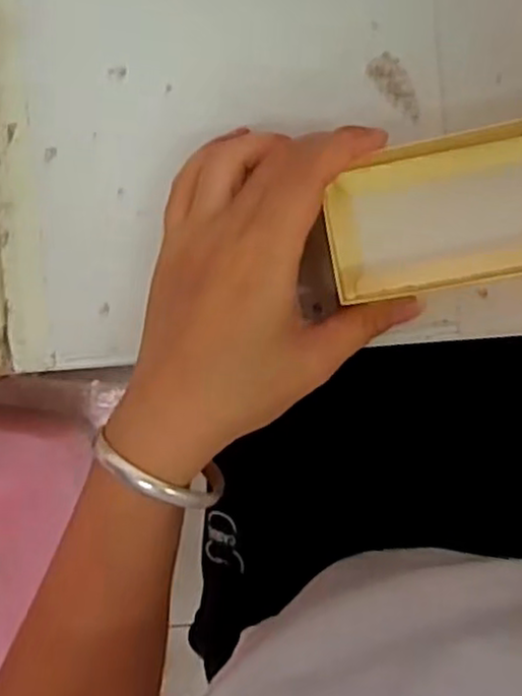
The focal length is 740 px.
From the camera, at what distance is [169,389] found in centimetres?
27.4

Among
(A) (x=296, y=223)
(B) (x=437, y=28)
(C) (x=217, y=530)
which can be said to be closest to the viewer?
(A) (x=296, y=223)

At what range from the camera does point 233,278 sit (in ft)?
0.857

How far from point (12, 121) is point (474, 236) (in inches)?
7.94

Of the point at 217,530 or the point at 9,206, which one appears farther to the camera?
the point at 217,530

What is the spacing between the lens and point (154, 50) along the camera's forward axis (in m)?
0.304

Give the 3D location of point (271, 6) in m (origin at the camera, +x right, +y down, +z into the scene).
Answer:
(0.004, -0.142, 0.301)

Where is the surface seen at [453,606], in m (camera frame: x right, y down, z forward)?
(0.083, 0.112, 0.328)

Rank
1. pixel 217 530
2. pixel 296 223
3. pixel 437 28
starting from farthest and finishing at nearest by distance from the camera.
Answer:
pixel 217 530
pixel 437 28
pixel 296 223

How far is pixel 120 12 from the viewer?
0.303 metres

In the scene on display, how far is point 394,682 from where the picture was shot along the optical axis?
0.277 m

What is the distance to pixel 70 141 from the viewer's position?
12.19 inches

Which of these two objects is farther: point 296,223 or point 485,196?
point 485,196

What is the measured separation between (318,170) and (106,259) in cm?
10.7

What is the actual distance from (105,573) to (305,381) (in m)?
0.115

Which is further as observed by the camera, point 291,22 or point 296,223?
point 291,22

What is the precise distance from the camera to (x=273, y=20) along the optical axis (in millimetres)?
301

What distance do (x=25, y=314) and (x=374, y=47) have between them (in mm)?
186

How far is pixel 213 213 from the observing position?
0.276 metres

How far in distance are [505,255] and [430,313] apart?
0.039m

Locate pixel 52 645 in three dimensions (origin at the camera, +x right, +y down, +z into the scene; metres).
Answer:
(-0.089, 0.126, 0.319)

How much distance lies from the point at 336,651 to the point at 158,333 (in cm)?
14.5

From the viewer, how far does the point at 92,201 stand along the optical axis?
311 mm
